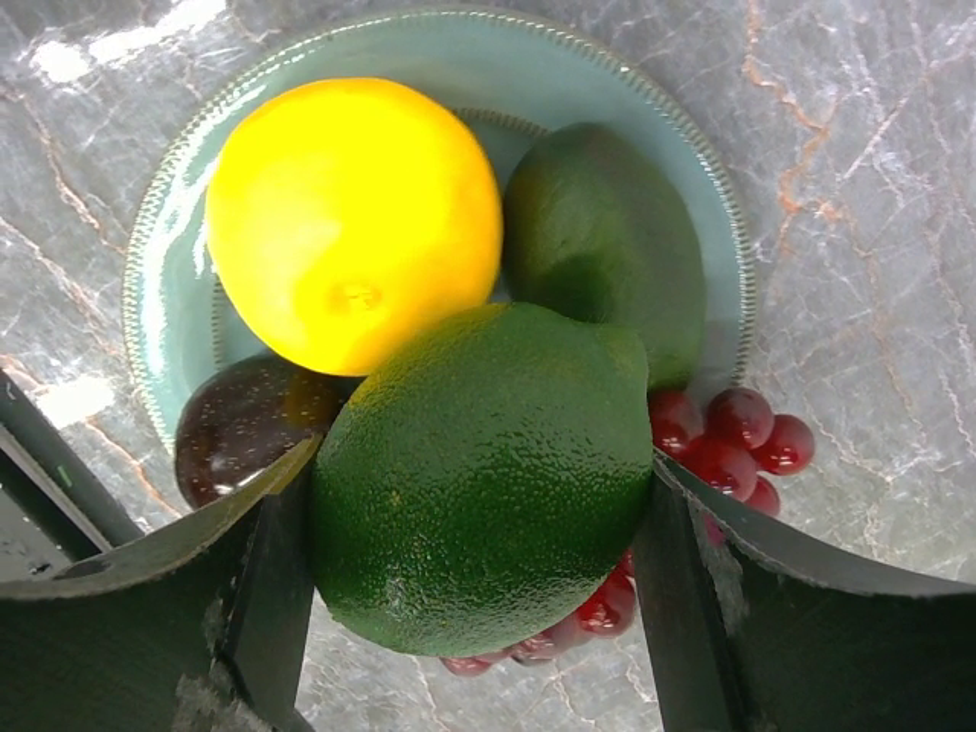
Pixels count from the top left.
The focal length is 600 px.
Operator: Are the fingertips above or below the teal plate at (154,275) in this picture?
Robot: Below
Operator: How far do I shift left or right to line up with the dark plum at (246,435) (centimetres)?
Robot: Left: 6.8cm
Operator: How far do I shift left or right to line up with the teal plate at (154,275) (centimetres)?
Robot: Left: 10.3cm
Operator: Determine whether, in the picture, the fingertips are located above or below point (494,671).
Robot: Above
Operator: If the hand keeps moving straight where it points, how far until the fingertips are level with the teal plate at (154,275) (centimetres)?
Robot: 6.5cm
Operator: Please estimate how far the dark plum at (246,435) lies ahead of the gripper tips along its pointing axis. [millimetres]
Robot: 18mm
